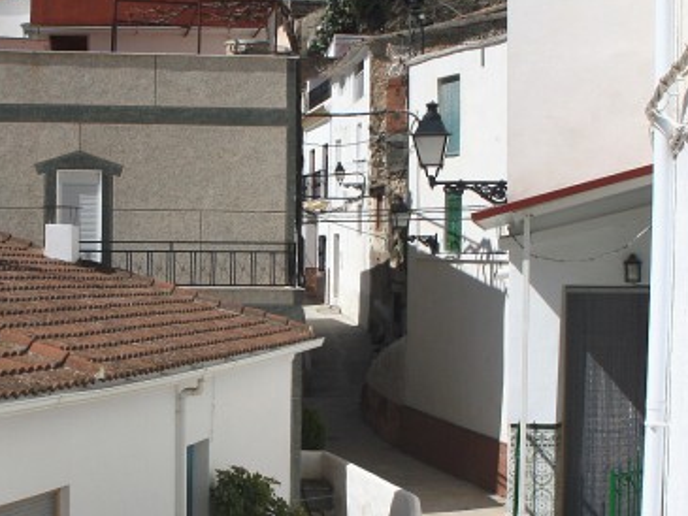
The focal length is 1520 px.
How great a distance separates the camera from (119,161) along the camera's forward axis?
23.1 metres

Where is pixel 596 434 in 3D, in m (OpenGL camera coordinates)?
(2.31, -1.62, -14.11)

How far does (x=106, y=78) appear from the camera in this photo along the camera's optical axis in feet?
75.9

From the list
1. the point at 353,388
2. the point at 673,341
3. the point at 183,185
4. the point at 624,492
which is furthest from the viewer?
the point at 353,388

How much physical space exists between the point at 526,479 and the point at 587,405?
0.94 metres

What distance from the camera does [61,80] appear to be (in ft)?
76.0

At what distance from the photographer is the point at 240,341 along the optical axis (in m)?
16.2

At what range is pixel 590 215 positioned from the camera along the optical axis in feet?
47.0

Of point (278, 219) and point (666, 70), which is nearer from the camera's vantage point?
point (666, 70)

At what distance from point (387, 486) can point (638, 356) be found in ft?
13.7

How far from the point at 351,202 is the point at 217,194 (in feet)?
50.0

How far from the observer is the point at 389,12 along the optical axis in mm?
52016

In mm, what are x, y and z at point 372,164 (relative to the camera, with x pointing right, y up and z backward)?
(638, 2150, -35234)

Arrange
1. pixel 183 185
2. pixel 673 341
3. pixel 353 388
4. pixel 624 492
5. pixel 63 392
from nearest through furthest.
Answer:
1. pixel 673 341
2. pixel 63 392
3. pixel 624 492
4. pixel 183 185
5. pixel 353 388

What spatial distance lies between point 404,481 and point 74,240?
22.3 ft

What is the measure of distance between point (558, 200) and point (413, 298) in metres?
13.4

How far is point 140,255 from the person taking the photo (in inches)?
902

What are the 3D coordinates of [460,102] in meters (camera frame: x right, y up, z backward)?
(2.06, 2.76, -27.26)

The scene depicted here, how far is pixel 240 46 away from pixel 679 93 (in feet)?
64.4

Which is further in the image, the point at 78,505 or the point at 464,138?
the point at 464,138

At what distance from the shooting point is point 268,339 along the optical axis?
1698 cm

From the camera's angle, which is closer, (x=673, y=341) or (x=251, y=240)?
(x=673, y=341)

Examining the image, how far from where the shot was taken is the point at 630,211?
566 inches
